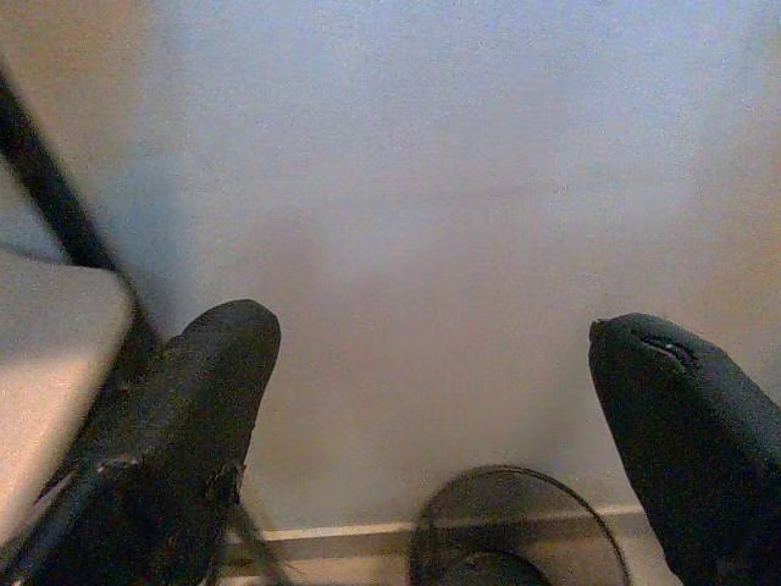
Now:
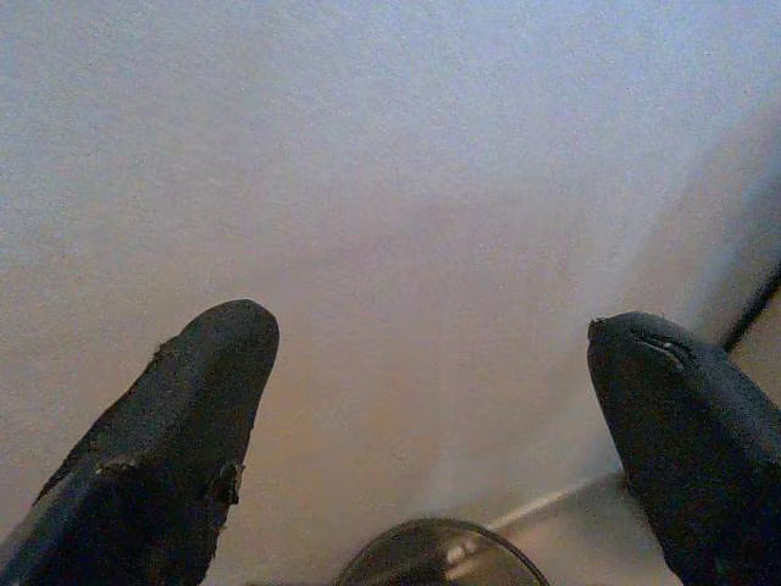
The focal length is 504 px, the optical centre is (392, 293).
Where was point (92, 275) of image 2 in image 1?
[357, 157]
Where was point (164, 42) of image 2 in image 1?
[435, 28]
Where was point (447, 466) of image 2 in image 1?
[542, 412]
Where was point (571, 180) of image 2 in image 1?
[682, 163]
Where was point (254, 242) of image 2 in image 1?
[449, 158]
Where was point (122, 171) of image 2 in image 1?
[393, 97]
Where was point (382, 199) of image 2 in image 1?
[535, 146]
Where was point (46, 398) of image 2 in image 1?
[307, 234]
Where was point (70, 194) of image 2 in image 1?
[364, 105]
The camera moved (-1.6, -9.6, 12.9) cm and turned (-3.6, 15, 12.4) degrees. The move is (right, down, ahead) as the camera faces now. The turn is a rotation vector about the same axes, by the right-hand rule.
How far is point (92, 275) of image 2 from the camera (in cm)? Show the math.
Match in image 1: (357, 157)
Lens distortion: small
Corrected for the turn = (357, 157) rotated by (3.6, -15, -12.4) degrees = (182, 139)
Shift in y = 139 − 275 = -136 px
Pixels from centre = 139 − 293 = -154 px
Depth = (focal length × move down − pixels from centre × move ahead) ÷ shift = (504 × (-9.6) − (-154) × 12.9) ÷ (-136) = (-4838.4 − (-1986.6)) ÷ (-136) = -2851.8 ÷ (-136) = 21.0 cm
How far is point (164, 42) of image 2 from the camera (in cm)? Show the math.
Match in image 1: (435, 28)
Lens distortion: small
Corrected for the turn = (435, 28) rotated by (3.6, -15, -12.4) degrees = (236, -10)
Shift in x = 236 − 164 = 72 px
Pixels from centre = 236 − 392 = -156 px
Depth = (focal length × move right − pixels from centre × move ahead) ÷ shift = (504 × (-1.6) − (-156) × 12.9) ÷ 72 = (-806.4 − (-2012.4)) ÷ 72 = 1206 ÷ 72 = 16.8 cm
